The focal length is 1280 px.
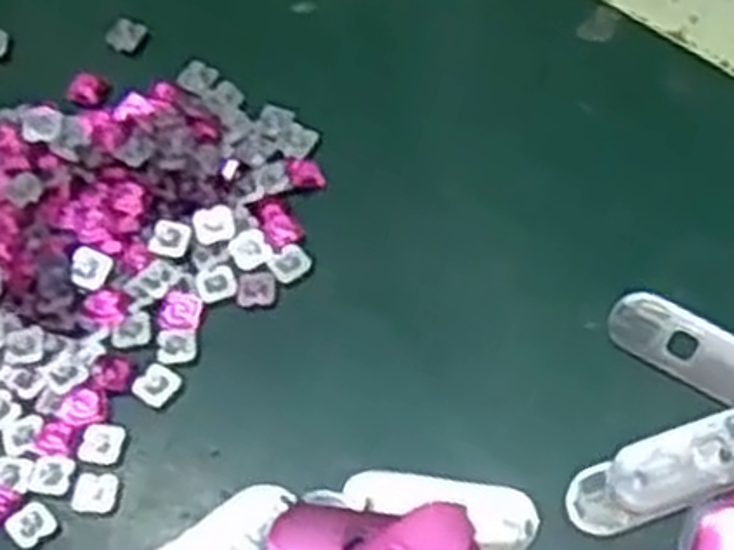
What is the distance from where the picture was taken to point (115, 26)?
16.62 inches

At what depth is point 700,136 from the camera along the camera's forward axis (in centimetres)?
37.3

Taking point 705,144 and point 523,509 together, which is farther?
point 705,144

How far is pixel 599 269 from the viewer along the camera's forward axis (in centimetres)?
35.5

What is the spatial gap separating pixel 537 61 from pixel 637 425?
0.415ft

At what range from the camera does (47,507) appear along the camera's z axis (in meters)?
0.348

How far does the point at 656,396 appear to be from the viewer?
33.3 cm

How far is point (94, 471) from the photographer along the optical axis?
35.1 centimetres

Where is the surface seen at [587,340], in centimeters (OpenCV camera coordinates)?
(5.9, 1.8, 34.5)

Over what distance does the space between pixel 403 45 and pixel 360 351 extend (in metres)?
0.105

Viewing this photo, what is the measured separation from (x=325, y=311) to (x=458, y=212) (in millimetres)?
47

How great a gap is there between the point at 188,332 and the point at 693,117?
0.515ft

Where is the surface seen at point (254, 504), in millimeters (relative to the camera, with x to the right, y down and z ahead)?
(-27, 58, 336)

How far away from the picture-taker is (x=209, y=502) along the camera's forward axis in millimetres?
341

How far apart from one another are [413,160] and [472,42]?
0.048 m

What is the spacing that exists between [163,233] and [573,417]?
0.125 m

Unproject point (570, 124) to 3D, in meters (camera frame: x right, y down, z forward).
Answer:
(0.060, -0.045, 0.382)

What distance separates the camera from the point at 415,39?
1.333 feet

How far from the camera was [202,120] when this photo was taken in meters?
0.397
